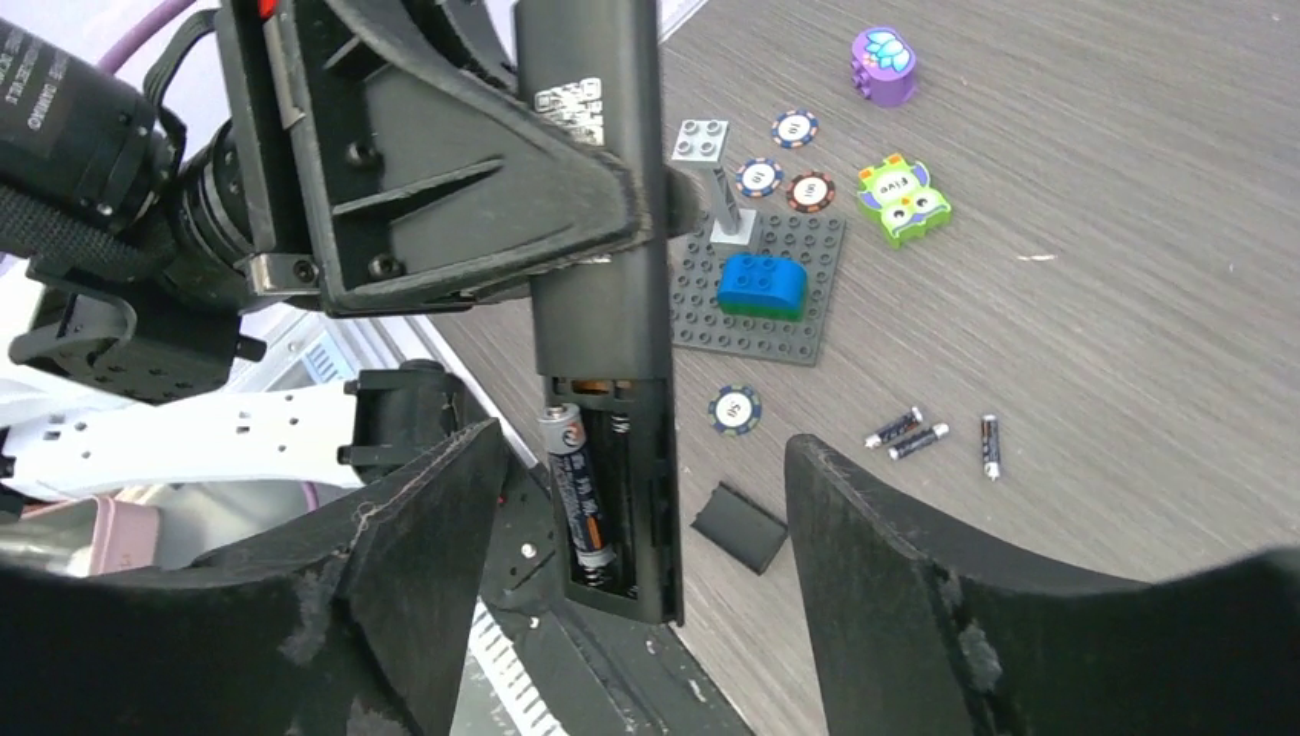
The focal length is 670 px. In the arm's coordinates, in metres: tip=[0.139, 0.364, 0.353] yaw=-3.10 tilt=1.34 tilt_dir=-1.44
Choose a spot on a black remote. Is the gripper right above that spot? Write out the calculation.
Black remote: pixel (601, 316)
Where the gripper would land: (645, 449)
Gap right in the image ≈ -0.004 m
Gap up in the image ≈ 0.027 m
Image right, in the arm's axes = (cos(yaw), sin(yaw)) = (cos(-3.10), sin(-3.10)) = (-0.999, -0.042)
Image up, in the arm's axes = (-sin(yaw), cos(yaw)) = (0.042, -0.999)
Move = gap right · image right + gap up · image up = -0.004 · (-0.999, -0.042) + 0.027 · (0.042, -0.999) = (0.005, -0.027) m
Target = tip + move = (0.139, 0.364) + (0.005, -0.027) = (0.144, 0.337) m
Distance to move = √(0.005² + (-0.027)²) = 0.027 m
Lined up (within 0.02 m)? 0.027 ≥ 0.02, so no
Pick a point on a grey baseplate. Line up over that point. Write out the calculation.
Grey baseplate: pixel (799, 330)
Where the gripper would land: (645, 449)
Gap right in the image ≈ 0.001 m
Gap up in the image ≈ 0.195 m
Image right, in the arm's axes = (cos(yaw), sin(yaw)) = (cos(-3.10), sin(-3.10)) = (-0.999, -0.042)
Image up, in the arm's axes = (-sin(yaw), cos(yaw)) = (0.042, -0.999)
Move = gap right · image right + gap up · image up = 0.001 · (-0.999, -0.042) + 0.195 · (0.042, -0.999) = (0.007, -0.195) m
Target = tip + move = (0.139, 0.364) + (0.007, -0.195) = (0.146, 0.169) m
Distance to move = √(0.007² + (-0.195)²) = 0.195 m
Lined up to begin with (within 0.02 m)? 0.195 ≥ 0.02, so no
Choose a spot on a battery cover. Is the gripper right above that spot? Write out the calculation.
Battery cover: pixel (739, 526)
Where the gripper would land: (645, 449)
Gap right in the image ≈ -0.055 m (measured parallel to the ground, though from here the point appears right of the landing spot)
Gap up in the image ≈ 0.053 m (measured parallel to the ground, though from here the point appears below the landing spot)
Image right, in the arm's axes = (cos(yaw), sin(yaw)) = (cos(-3.10), sin(-3.10)) = (-0.999, -0.042)
Image up, in the arm's axes = (-sin(yaw), cos(yaw)) = (0.042, -0.999)
Move = gap right · image right + gap up · image up = -0.055 · (-0.999, -0.042) + 0.053 · (0.042, -0.999) = (0.057, -0.051) m
Target = tip + move = (0.139, 0.364) + (0.057, -0.051) = (0.196, 0.313) m
Distance to move = √(0.057² + (-0.051)²) = 0.076 m
Lined up (within 0.02 m)? 0.076 ≥ 0.02, so no
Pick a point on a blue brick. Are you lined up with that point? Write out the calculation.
Blue brick: pixel (761, 285)
Where the gripper would land: (645, 449)
Gap right in the image ≈ -0.018 m (measured parallel to the ground, though from here the point appears right of the landing spot)
Gap up in the image ≈ 0.213 m
Image right, in the arm's axes = (cos(yaw), sin(yaw)) = (cos(-3.10), sin(-3.10)) = (-0.999, -0.042)
Image up, in the arm's axes = (-sin(yaw), cos(yaw)) = (0.042, -0.999)
Move = gap right · image right + gap up · image up = -0.018 · (-0.999, -0.042) + 0.213 · (0.042, -0.999) = (0.027, -0.212) m
Target = tip + move = (0.139, 0.364) + (0.027, -0.212) = (0.166, 0.152) m
Distance to move = √(0.027² + (-0.212)²) = 0.214 m
Lined up (within 0.02 m)? 0.214 ≥ 0.02, so no
